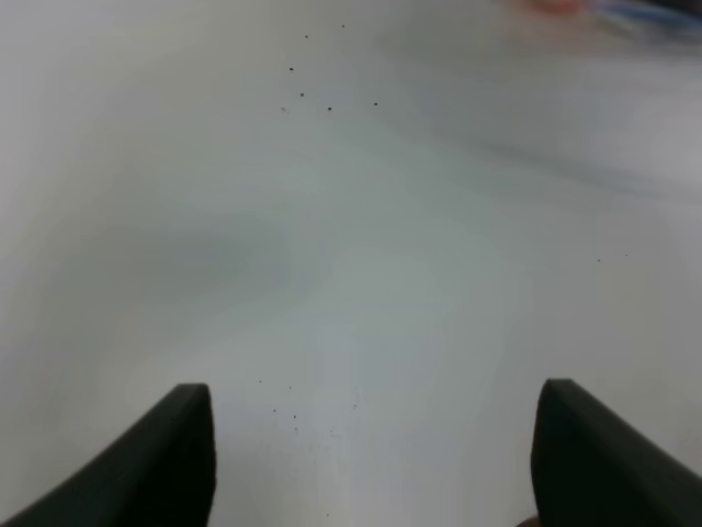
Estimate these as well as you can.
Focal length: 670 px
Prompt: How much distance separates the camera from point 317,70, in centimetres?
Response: Around 47.7 centimetres.

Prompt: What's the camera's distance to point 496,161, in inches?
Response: Maybe 17.8 inches.

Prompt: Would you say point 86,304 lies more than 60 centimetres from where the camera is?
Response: no

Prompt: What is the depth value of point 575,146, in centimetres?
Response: Its depth is about 45.9 centimetres.

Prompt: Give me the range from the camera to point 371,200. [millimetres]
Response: Around 439 millimetres.

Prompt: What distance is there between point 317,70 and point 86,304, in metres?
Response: About 0.223 metres apart.

